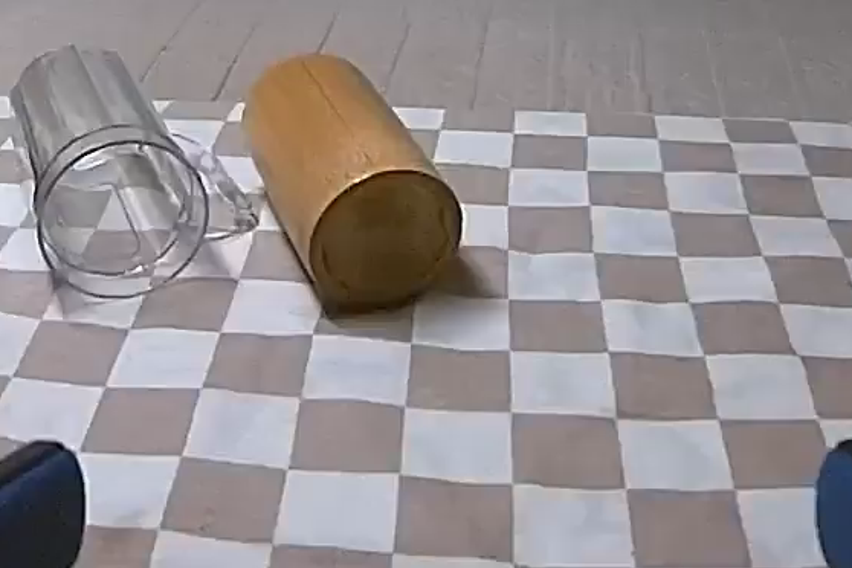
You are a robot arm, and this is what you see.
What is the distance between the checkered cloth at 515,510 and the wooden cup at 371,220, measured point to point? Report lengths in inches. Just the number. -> 6
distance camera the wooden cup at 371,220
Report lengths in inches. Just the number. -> 19
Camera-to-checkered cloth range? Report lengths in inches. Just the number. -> 15
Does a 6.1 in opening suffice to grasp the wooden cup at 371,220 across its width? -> Yep.
